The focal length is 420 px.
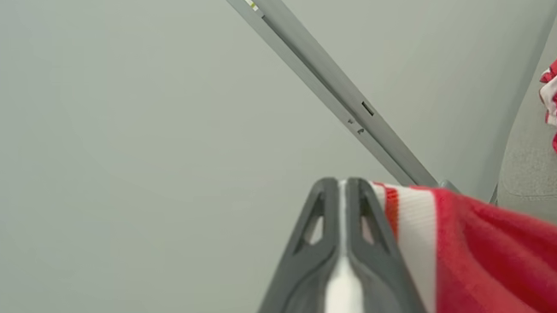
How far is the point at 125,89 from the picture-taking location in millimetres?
616

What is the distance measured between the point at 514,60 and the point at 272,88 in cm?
78.8

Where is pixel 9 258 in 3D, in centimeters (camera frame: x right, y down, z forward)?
(-31.7, 12.2, 51.8)

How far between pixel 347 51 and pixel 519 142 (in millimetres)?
371

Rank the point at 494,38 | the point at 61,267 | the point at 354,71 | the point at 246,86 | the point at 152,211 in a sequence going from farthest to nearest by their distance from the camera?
1. the point at 494,38
2. the point at 354,71
3. the point at 246,86
4. the point at 152,211
5. the point at 61,267

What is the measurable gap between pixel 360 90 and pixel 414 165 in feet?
0.663

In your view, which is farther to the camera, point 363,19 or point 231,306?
point 363,19

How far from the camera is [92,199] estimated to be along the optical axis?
573mm

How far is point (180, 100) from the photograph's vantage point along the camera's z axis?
65.3 centimetres

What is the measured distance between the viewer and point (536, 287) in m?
0.122

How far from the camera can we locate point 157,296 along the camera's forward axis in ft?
1.945

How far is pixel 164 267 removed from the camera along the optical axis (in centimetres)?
60.3

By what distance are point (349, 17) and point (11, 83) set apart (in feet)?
1.941

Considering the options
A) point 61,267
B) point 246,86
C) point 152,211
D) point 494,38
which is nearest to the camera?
point 61,267

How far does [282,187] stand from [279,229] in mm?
72

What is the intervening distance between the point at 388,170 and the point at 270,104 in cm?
28.4

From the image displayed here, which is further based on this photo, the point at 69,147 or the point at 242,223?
the point at 242,223

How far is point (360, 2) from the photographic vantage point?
862 mm

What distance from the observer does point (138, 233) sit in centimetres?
59.5

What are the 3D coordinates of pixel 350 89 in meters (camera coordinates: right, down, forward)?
(0.145, -0.136, 0.820)

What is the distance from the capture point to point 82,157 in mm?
575

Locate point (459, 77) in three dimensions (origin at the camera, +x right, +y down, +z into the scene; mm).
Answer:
(443, -197, 979)

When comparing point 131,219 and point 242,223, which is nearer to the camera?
point 131,219
